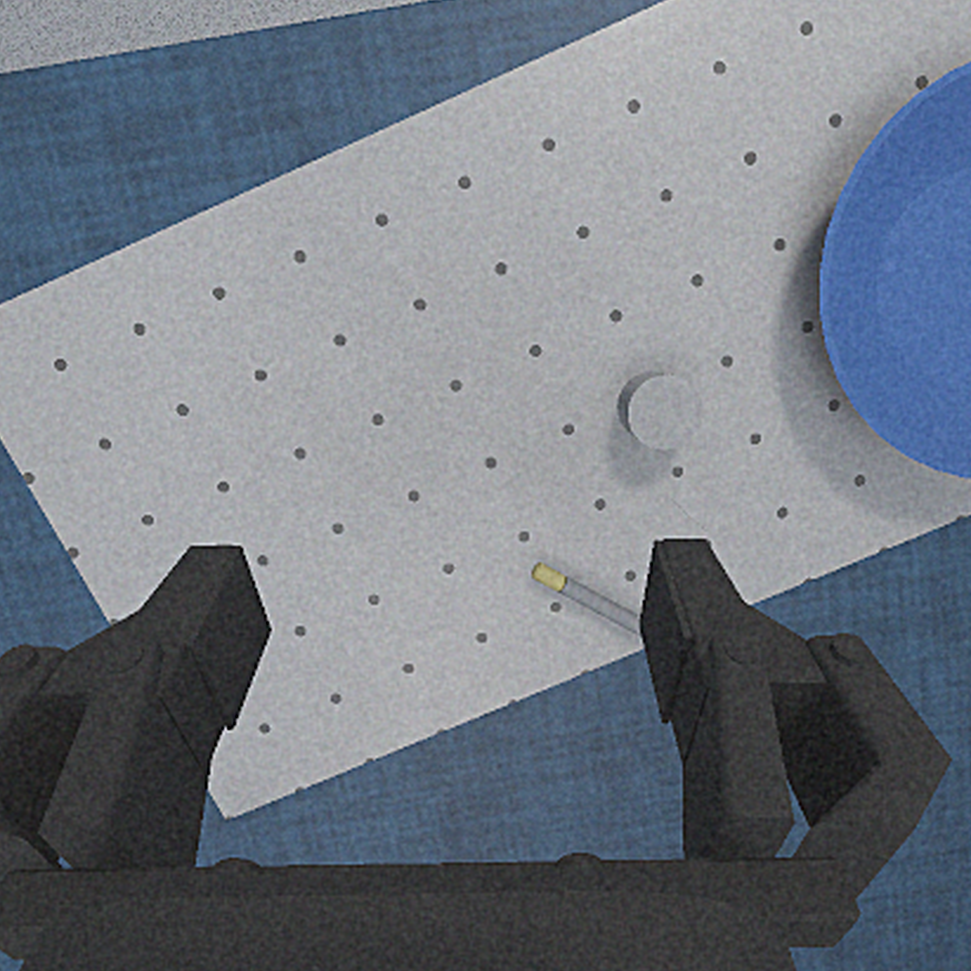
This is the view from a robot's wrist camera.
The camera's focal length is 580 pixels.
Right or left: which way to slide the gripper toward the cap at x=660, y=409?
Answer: Right
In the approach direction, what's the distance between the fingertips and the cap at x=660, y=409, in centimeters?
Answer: 9.9 centimeters
